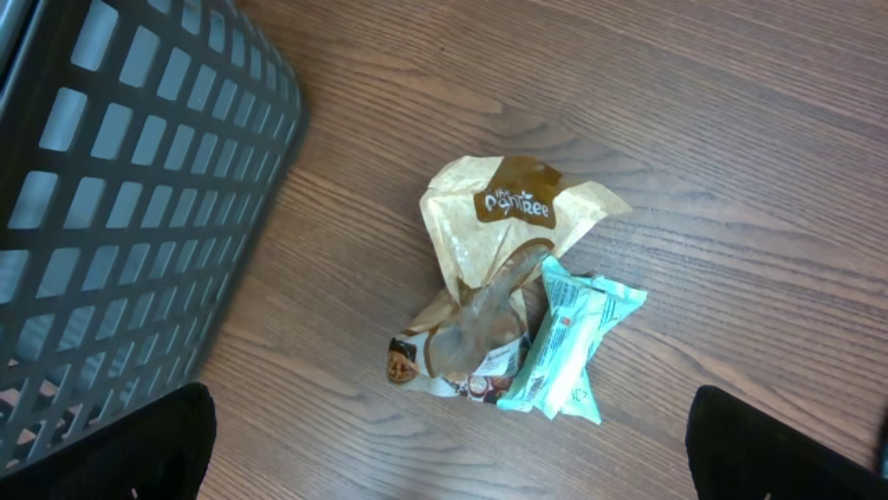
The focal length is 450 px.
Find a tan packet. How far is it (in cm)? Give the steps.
Position in the image: (507, 209)
Edges: (401, 385), (549, 167)
Span in the image = √((549 − 401)² + (385 − 167)²) = 263 px
Real span ≈ 18.7 cm
Distance = focal length × real span / span in the image = 450 × 18.7 / 263 = 32.0 cm
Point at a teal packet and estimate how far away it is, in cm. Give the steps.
Position in the image: (590, 300)
Edges: (545, 414), (595, 277)
Span in the image = √((595 − 545)² + (414 − 277)²) = 146 px
Real span ≈ 11.2 cm
Distance = focal length × real span / span in the image = 450 × 11.2 / 146 = 34.5 cm
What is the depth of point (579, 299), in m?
0.334
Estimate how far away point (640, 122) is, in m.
0.366
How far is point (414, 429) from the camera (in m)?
0.404
